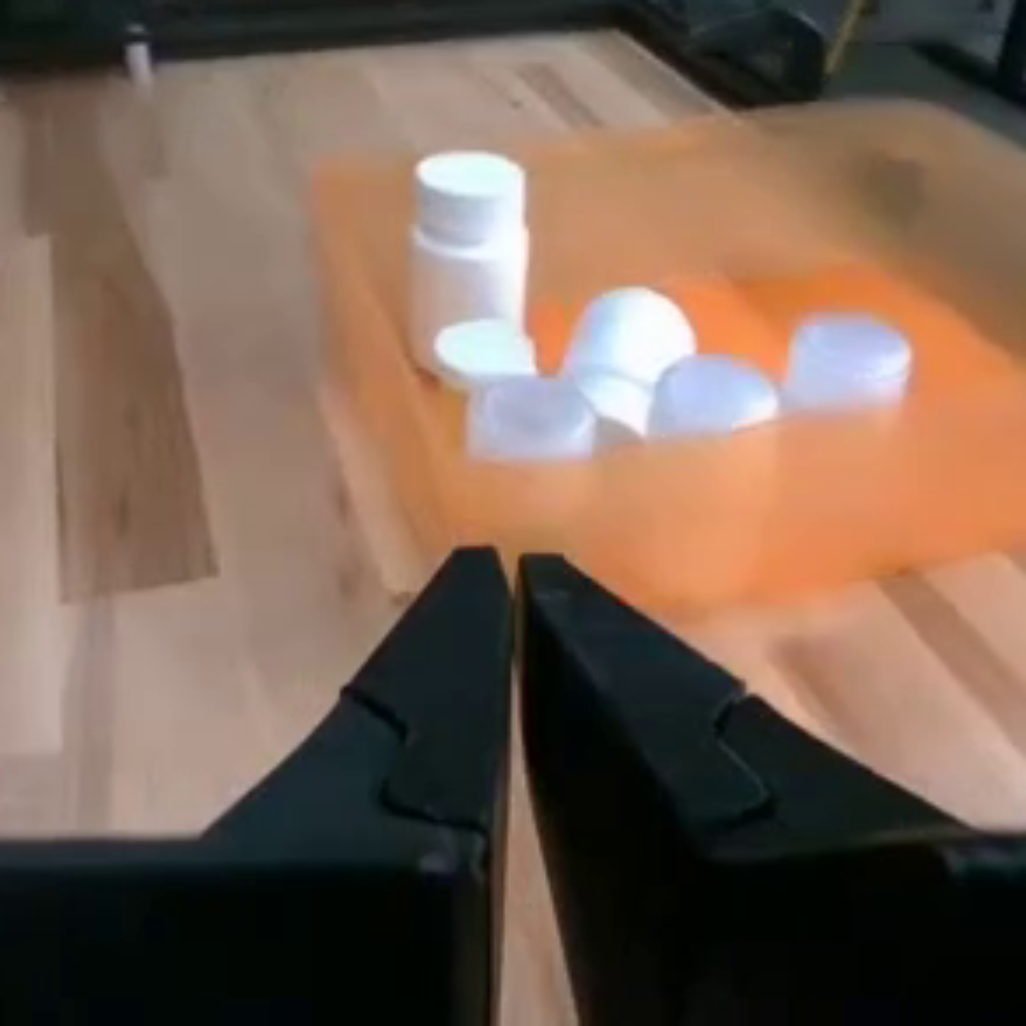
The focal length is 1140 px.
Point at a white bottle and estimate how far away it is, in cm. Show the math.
Location: (470, 204)
Opposite edges: (410, 259), (526, 263)
Size in the image = sqrt((526 - 410)^2 + (263 - 259)^2) = 116 px
Physical size: about 3.8 cm
Distance from the camera = focal length * physical size / size in the image = 1140 * 3.8 / 116 = 37.3 cm
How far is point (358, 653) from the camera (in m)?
0.30
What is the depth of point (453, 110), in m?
0.62
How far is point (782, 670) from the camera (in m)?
0.29
